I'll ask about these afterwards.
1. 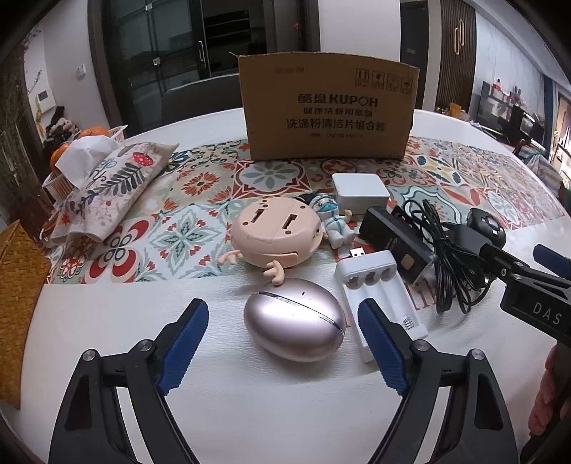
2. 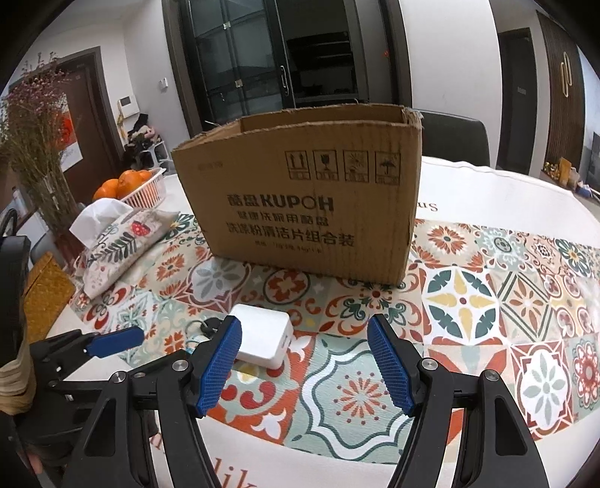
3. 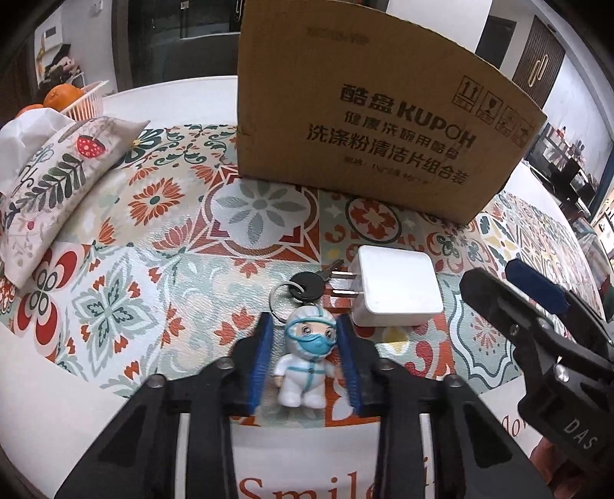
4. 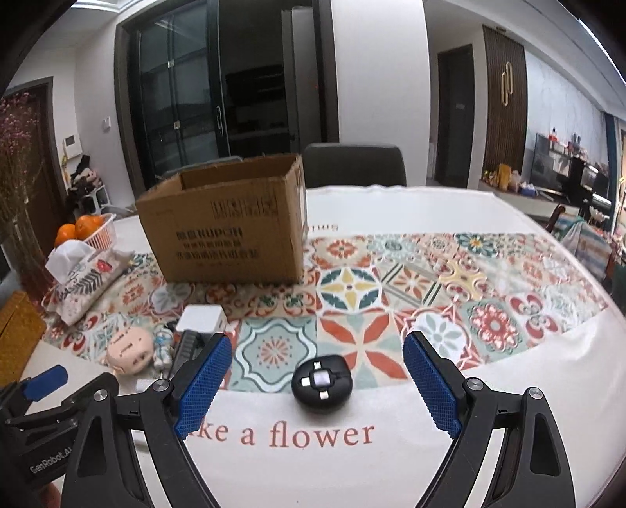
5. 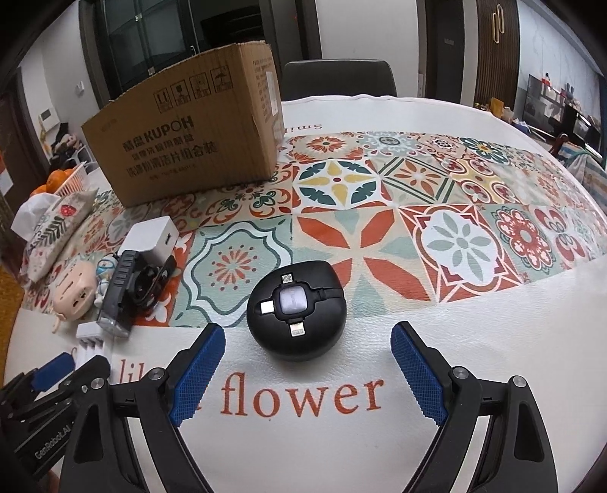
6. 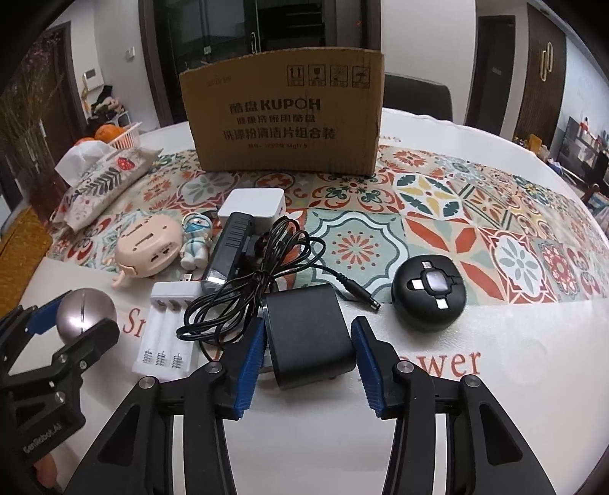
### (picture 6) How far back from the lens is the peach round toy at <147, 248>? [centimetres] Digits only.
15.3

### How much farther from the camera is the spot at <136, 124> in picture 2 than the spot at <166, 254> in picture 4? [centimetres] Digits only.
102.9

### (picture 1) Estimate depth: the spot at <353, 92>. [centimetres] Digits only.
20.5

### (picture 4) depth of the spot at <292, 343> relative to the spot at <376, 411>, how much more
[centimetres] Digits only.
6.9

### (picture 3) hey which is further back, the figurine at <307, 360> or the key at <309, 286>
key

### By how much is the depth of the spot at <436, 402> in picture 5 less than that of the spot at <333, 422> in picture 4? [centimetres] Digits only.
11.8

